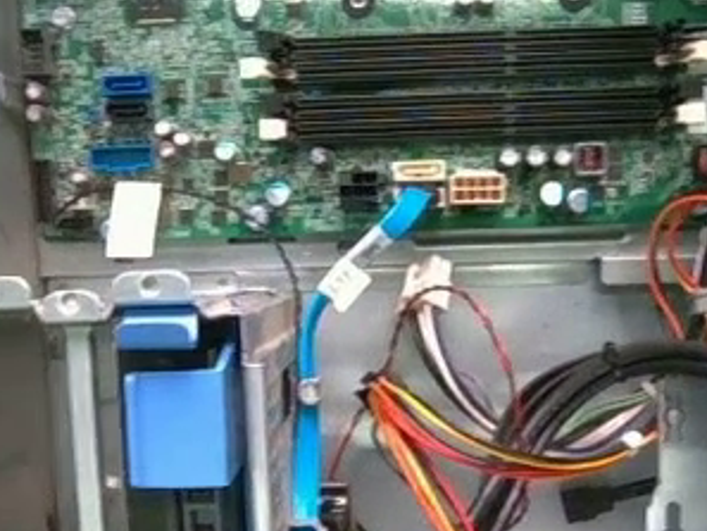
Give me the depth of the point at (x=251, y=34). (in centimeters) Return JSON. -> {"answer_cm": 34.4}
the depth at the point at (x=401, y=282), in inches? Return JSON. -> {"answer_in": 13.9}
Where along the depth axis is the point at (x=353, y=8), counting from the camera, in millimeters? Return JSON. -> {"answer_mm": 341}
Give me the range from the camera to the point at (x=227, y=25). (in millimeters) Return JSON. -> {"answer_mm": 344}
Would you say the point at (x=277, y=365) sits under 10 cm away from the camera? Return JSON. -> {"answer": false}
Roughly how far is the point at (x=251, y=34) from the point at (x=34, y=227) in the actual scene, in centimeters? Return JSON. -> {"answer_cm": 10.6}
